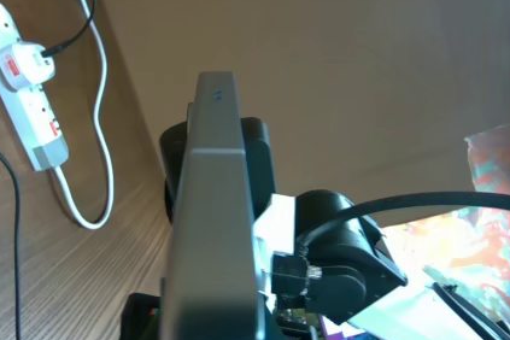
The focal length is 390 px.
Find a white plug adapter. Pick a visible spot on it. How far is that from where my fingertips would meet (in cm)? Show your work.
Where the fingertips would meet: pixel (209, 305), depth ≈ 9.5 cm
White plug adapter: pixel (25, 68), depth ≈ 42.9 cm
Ahead = object depth - fingertip depth = 42.9 - 9.5 = 33.4 cm
Right of the fingertips ≈ -20.5 cm
Down from the fingertips ≈ -14.3 cm
Straight-line distance = √(ahead² + right² + down²) = √(33.4² + (-20.5)² + (-14.3)²) = 41.7 cm
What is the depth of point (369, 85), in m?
0.802
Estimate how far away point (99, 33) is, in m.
0.765
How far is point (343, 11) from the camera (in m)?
0.768
